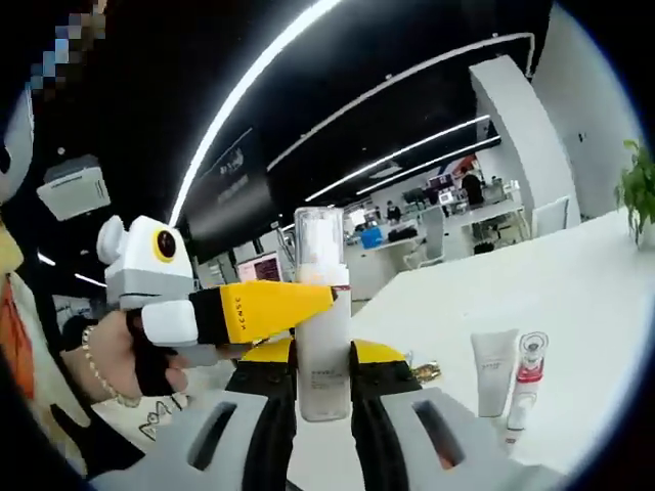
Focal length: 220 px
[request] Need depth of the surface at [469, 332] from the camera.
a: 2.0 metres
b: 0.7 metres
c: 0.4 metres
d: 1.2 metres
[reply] c
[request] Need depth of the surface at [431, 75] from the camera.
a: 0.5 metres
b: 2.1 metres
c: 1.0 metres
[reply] b
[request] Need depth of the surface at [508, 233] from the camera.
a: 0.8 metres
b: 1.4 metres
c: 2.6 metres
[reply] c
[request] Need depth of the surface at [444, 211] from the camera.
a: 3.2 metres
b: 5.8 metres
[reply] a
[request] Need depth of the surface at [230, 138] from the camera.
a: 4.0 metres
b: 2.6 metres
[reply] b
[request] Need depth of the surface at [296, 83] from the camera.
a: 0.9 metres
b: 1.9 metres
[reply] b
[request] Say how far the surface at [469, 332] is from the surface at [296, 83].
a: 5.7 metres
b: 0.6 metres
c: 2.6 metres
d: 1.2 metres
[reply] c
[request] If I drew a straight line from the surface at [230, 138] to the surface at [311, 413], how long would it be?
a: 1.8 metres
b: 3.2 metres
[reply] b
